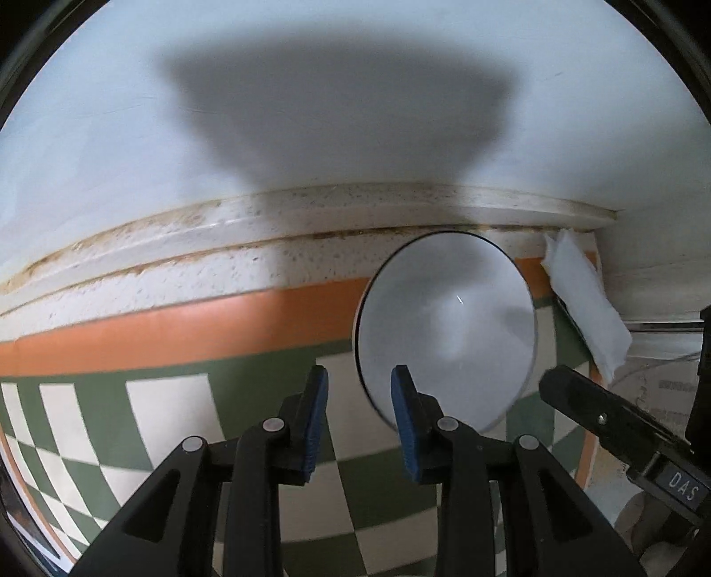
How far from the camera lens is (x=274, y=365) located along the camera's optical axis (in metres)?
0.192

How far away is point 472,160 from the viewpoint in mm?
152

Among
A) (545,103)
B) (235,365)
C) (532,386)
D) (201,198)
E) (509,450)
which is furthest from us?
(532,386)

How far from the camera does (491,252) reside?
0.162m

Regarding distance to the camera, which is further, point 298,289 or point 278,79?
point 298,289

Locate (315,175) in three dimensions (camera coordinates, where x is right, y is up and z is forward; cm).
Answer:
(-2.6, 7.9, 15.8)

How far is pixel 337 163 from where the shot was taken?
0.149 meters

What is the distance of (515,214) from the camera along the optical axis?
21.3 centimetres

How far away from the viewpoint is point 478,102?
0.092 m

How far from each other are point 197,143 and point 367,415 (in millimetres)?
214

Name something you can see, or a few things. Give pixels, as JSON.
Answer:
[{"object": "round white ceramic bowl", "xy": [445, 328]}]

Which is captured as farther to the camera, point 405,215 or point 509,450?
point 405,215

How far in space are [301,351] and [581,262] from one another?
311mm

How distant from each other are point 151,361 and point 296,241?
0.514ft

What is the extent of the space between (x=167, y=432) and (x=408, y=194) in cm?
27.4

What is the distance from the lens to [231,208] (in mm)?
161

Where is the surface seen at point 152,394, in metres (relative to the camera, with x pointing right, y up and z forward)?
(-0.170, -0.078, 0.168)

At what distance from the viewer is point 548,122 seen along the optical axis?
0.097 metres
